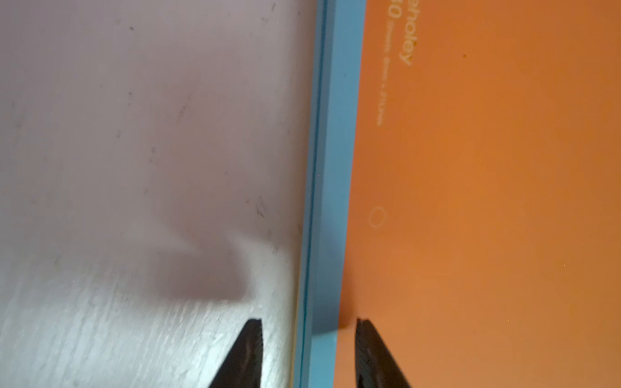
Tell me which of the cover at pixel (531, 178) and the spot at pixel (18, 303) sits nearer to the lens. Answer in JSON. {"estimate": "spot at pixel (18, 303)"}
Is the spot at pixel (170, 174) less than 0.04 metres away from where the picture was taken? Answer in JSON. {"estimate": false}
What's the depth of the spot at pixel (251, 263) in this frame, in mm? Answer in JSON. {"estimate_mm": 104}
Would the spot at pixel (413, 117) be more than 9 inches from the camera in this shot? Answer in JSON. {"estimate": false}
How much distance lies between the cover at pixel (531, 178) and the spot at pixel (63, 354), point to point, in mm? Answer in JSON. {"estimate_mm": 161}
